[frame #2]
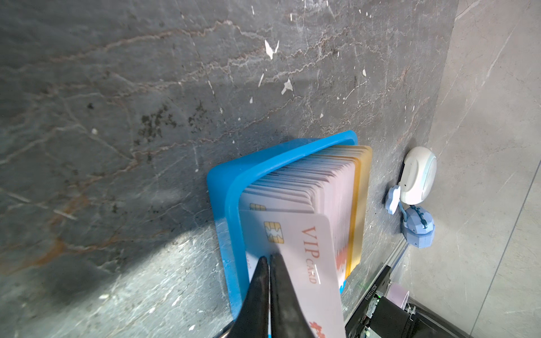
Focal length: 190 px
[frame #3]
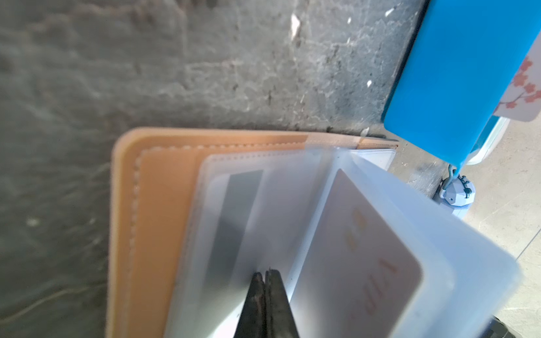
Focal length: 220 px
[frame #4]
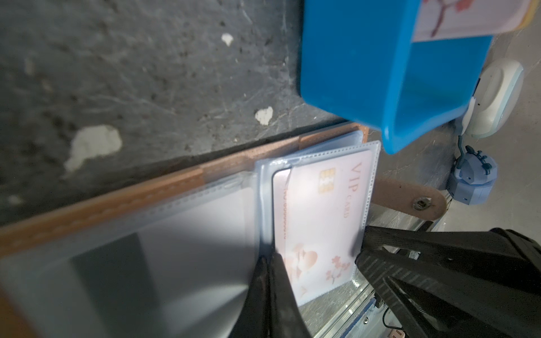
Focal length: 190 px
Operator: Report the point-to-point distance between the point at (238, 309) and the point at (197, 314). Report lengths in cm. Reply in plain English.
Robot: roughly 2.1 cm
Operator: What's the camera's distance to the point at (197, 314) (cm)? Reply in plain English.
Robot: It's roughly 8.1 cm from the lens.
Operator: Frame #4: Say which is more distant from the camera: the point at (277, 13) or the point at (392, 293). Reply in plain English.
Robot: The point at (392, 293) is more distant.
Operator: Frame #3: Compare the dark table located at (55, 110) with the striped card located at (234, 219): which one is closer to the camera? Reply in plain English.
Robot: The nearer one is the dark table.
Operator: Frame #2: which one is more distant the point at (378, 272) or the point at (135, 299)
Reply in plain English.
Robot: The point at (378, 272) is further.
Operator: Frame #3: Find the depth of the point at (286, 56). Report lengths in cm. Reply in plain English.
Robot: 6.2 cm from the camera.
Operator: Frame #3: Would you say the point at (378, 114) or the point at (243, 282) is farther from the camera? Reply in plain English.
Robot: That's the point at (378, 114).
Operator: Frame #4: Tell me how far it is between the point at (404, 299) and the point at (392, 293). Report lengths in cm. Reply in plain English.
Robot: Around 0.7 cm, point to point.
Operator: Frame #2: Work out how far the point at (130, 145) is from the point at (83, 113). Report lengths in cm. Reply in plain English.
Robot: approx 1.7 cm
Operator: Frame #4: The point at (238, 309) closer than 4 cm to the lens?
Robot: No
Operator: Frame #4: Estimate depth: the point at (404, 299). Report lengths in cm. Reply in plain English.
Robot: The camera is 10.9 cm from the point at (404, 299).
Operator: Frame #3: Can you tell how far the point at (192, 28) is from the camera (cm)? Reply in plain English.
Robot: I'd say 4.3 cm.
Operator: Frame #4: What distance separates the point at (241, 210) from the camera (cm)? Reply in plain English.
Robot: Roughly 7.8 cm from the viewpoint.
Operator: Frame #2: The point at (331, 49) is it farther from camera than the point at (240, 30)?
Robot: Yes
